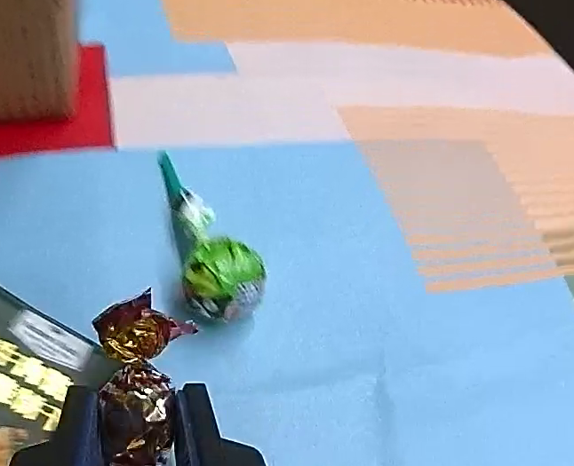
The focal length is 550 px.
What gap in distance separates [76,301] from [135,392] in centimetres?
5.9

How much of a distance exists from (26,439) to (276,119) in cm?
16.8

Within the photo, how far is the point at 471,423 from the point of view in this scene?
0.161 meters

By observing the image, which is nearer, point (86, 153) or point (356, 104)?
point (86, 153)

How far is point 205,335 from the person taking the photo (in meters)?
0.162

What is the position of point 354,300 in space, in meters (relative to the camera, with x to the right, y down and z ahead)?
(0.023, 0.022, 0.182)

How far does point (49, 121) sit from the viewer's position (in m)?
0.210

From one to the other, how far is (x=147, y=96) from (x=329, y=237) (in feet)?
0.338

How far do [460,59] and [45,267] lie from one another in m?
0.265

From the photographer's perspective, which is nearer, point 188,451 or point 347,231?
point 188,451

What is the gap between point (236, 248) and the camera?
155 millimetres

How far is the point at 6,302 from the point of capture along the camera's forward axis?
131 millimetres

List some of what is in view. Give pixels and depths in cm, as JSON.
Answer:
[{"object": "dark red-gold twist-wrapped candy", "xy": [133, 424], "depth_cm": 10.8}, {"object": "patchwork tablecloth", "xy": [392, 264], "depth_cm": 19.6}]

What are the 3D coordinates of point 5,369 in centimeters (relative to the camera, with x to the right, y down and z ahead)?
(-6.9, 3.5, 12.0)

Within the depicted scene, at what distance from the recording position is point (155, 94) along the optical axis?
9.17 inches

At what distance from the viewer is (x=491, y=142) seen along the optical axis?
0.856 feet

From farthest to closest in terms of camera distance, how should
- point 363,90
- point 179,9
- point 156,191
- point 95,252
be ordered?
point 179,9 → point 363,90 → point 156,191 → point 95,252

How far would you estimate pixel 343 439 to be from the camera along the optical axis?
0.490 ft
